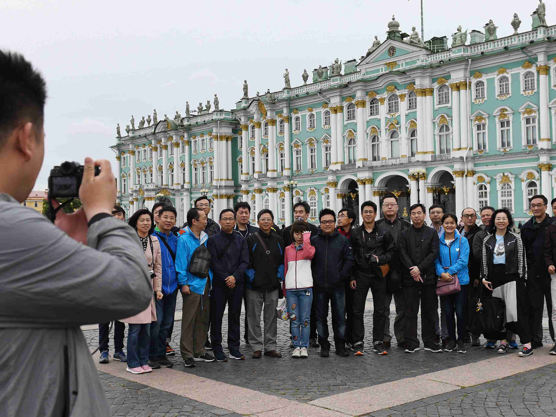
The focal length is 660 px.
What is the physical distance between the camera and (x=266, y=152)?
61.5m

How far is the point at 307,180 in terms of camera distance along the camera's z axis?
5720 cm

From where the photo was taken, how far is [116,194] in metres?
1.46

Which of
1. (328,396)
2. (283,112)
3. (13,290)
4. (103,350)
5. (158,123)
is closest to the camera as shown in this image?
(13,290)

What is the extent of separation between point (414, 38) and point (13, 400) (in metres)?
51.0

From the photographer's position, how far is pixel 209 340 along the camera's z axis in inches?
370

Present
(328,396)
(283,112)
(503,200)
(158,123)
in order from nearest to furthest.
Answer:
(328,396), (503,200), (283,112), (158,123)

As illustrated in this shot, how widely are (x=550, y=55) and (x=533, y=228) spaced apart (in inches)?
1490

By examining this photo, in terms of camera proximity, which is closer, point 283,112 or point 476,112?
point 476,112

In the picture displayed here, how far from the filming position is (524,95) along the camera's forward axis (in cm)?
4322

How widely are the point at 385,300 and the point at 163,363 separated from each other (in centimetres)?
296

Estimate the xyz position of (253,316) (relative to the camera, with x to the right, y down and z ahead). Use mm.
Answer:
(-310, 1381, 8476)

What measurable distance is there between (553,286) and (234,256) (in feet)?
13.0

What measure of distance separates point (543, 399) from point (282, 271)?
3.86 m

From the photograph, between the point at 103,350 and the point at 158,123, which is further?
the point at 158,123

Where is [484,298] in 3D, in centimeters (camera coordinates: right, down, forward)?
(263, 115, 843)

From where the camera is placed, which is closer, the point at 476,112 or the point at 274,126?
the point at 476,112

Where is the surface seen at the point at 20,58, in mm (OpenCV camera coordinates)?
(-615, -358, 1584)

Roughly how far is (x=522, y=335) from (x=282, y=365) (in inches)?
115

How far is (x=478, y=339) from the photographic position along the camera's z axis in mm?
8889

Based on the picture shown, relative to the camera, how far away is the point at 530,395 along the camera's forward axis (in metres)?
5.99

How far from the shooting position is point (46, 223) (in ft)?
4.59

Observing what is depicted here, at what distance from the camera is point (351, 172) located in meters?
53.1
